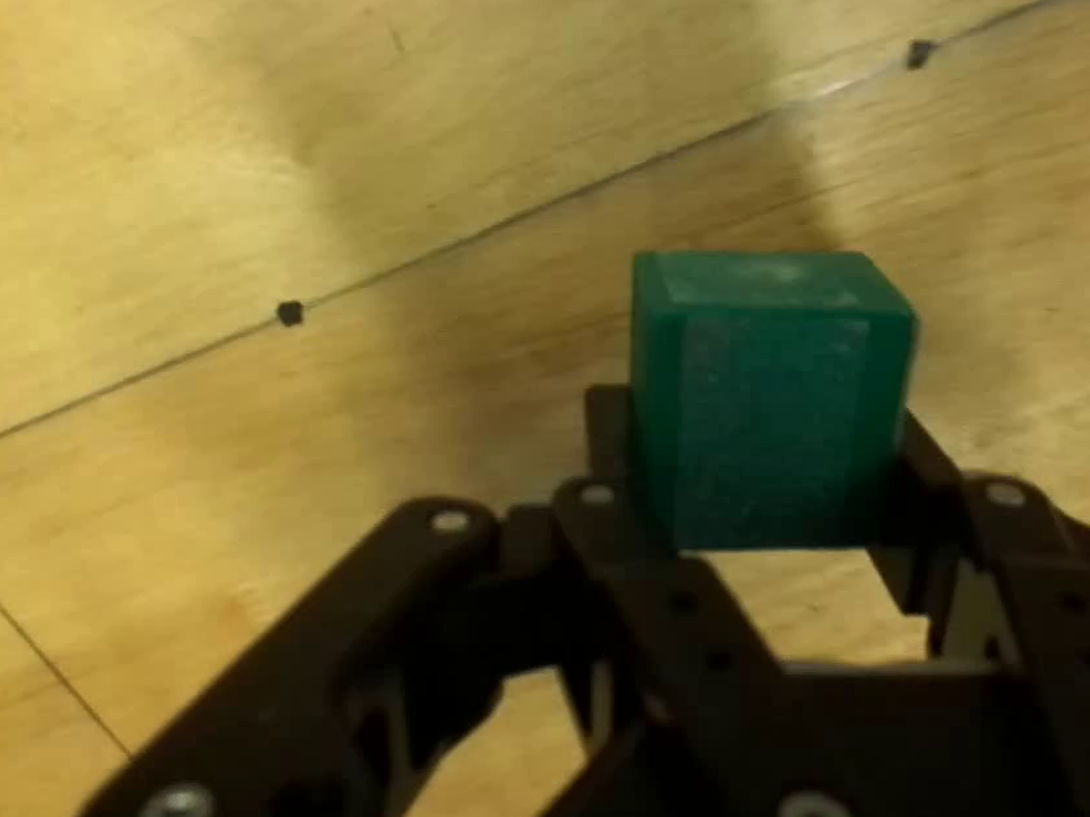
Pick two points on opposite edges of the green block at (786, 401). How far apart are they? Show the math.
Physical size ≈ 4.0 cm
Endpoints: (630, 401), (905, 401)
Apparent size = 905 - 630 = 275 px
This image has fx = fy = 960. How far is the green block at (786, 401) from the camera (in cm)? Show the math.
Distance from the camera = focal length · physical size / apparent size = 960 · 4.0 / 275 = 14.0 cm
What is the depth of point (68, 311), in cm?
20.5
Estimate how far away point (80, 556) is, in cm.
22.9
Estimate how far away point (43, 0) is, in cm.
18.2
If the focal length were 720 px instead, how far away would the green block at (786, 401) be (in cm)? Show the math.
Distance from the camera = focal length · physical size / apparent size = 720 · 4.0 / 275 = 10.5 cm
